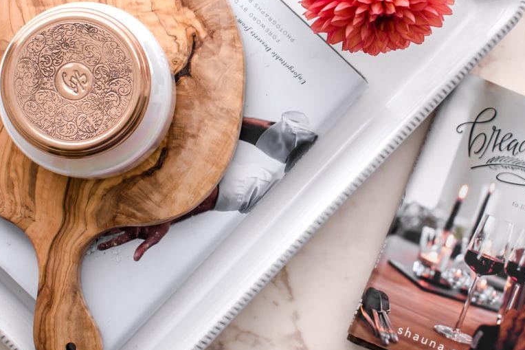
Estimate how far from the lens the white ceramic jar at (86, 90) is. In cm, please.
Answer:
60 centimetres
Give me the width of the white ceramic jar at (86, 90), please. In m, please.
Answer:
0.12 metres
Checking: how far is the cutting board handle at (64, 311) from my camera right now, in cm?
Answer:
65 centimetres
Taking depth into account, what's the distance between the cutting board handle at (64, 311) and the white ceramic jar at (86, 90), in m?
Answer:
0.17 metres
